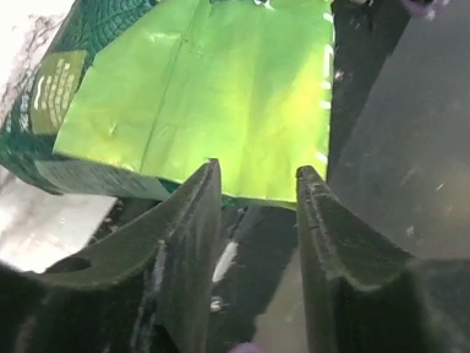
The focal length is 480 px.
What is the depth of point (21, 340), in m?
0.04
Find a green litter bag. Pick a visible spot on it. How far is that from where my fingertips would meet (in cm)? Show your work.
Where the fingertips would meet: pixel (258, 176), depth ≈ 14.9 cm
Green litter bag: pixel (159, 79), depth ≈ 22.9 cm
Forward = object depth - fingertip depth = 22.9 - 14.9 = 8.0 cm
Right of the fingertips ≈ -5.1 cm
Down from the fingertips ≈ -3.7 cm
Total distance = sqrt(forward^2 + right^2 + down^2) = sqrt(8.0^2 + (-5.1)^2 + (-3.7)^2) = 10.2 cm
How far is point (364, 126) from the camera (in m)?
0.49
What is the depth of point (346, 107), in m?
0.48
